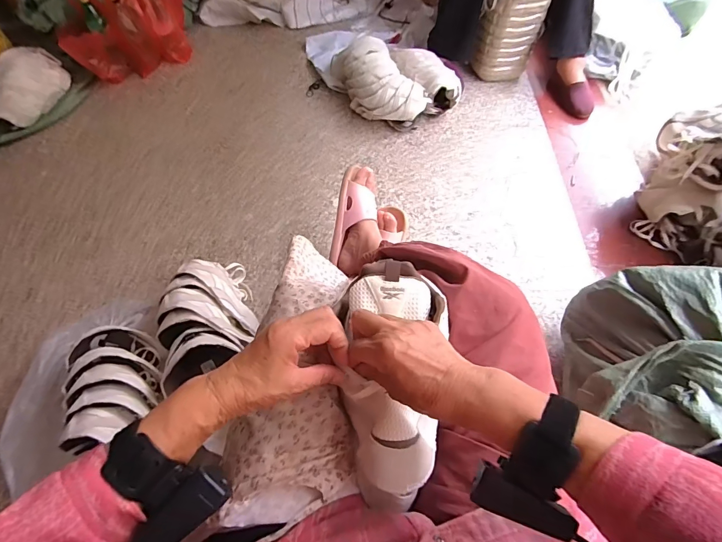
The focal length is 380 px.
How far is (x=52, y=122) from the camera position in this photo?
1258 mm

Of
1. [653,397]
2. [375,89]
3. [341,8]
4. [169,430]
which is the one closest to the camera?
[169,430]

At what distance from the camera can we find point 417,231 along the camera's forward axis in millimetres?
1010

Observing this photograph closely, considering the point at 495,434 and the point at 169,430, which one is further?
the point at 169,430

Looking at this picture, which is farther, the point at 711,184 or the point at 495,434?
the point at 711,184

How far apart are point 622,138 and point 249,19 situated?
4.814ft

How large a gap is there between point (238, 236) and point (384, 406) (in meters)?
0.79

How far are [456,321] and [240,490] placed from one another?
0.28m

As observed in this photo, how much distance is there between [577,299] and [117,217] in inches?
46.20

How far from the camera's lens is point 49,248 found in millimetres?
1018

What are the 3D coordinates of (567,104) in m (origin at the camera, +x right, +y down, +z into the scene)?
(0.661, -0.534, 1.212)

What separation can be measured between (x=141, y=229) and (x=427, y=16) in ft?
4.30

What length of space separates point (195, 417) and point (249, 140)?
1.06 metres

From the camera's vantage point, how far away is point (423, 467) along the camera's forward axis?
0.35 m

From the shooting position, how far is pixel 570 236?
3.215 feet

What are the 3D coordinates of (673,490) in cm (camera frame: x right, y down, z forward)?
(17.8, 12.5, 21.5)

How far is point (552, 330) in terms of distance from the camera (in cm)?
86.4

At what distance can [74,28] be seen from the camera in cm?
127.0

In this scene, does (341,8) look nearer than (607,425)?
No

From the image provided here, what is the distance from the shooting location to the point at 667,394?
21.41 inches

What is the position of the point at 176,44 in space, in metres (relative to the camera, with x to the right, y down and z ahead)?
(-0.684, -0.838, 1.402)

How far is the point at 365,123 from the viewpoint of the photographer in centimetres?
123.8

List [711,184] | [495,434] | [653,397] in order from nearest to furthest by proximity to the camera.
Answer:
[495,434] < [653,397] < [711,184]
